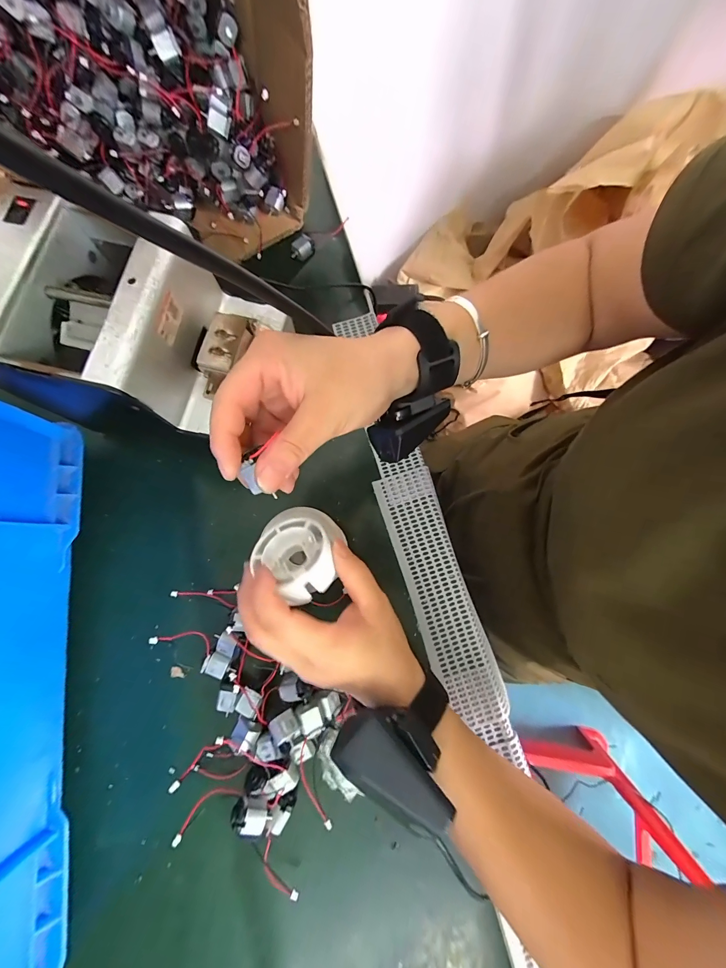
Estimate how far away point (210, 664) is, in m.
0.263
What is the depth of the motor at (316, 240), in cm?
37.6
